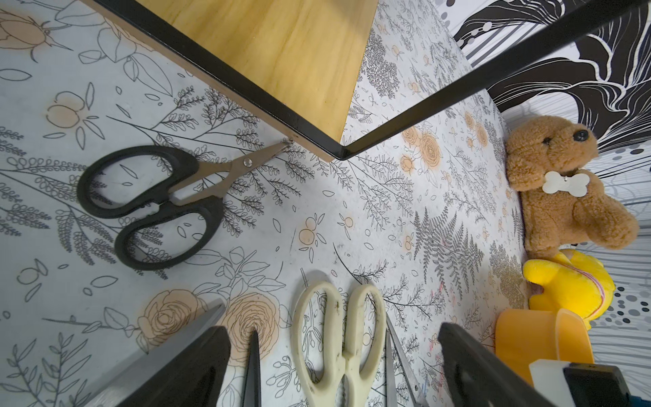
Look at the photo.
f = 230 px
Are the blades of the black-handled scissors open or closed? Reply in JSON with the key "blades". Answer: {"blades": "closed"}
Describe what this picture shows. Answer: A wrist or gripper camera looks down at a floral-patterned surface holding scissors and other tools, with a wooden panel and black frame above and soft toys off to the right.
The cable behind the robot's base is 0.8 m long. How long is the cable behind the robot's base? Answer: The cable is 0.8 m long.
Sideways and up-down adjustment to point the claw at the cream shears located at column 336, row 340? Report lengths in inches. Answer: right by 0.2in, down by 2.4in
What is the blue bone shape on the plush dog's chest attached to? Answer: The bone shape on the plush dog is white, not blue, and it sits on the dog's brown fluffy chest.
